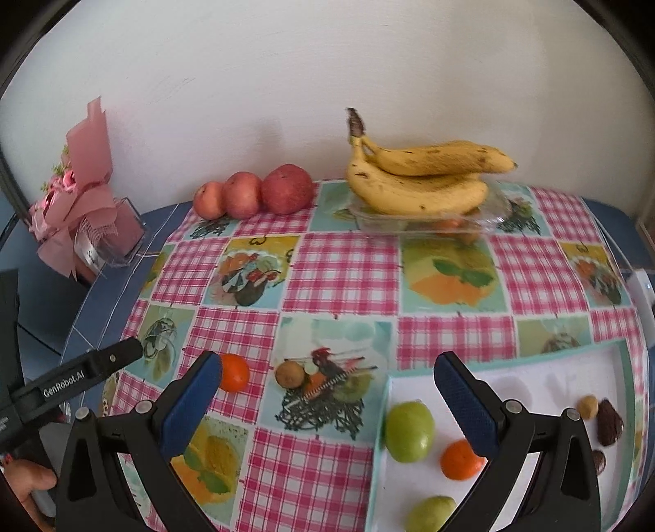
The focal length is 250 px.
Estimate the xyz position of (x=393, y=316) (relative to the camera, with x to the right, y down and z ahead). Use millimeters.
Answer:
(65, 35, 237)

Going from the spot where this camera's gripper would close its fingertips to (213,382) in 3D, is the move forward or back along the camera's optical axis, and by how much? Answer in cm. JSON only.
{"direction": "back", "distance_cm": 3.4}

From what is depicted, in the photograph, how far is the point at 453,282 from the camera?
9.55 inches

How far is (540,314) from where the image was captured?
19.1 cm

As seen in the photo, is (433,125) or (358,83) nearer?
(358,83)

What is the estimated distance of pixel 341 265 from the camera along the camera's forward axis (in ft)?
0.946

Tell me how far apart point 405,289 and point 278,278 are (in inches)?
5.83

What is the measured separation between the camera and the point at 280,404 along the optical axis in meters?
0.215

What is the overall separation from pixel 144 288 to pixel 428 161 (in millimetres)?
475

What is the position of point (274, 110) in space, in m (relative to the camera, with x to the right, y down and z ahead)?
(-0.082, -0.269, 0.324)

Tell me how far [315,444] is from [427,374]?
0.114 m

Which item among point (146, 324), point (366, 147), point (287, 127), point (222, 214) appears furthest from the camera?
point (222, 214)

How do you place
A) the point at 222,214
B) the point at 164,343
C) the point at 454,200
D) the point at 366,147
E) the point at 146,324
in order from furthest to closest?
the point at 222,214, the point at 146,324, the point at 164,343, the point at 366,147, the point at 454,200

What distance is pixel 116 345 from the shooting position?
130 mm

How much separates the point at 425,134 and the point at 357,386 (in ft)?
1.145

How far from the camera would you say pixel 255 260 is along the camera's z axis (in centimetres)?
32.4

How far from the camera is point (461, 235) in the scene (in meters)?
0.261

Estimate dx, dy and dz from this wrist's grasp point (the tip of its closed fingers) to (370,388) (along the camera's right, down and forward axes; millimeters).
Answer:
(38, 59, 79)

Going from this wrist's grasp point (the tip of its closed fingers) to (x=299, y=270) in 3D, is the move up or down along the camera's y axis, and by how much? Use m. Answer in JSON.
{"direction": "up", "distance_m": 0.050}

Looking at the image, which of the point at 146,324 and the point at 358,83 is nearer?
the point at 358,83

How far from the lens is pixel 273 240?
1.127 feet

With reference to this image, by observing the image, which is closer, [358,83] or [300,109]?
[358,83]

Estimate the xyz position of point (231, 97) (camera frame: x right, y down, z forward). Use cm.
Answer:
(-15.5, -29.9, 30.7)

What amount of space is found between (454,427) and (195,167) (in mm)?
585

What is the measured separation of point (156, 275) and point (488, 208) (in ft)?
1.649

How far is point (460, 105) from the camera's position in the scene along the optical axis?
10.04 inches

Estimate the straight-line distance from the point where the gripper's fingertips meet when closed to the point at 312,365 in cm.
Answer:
11.3
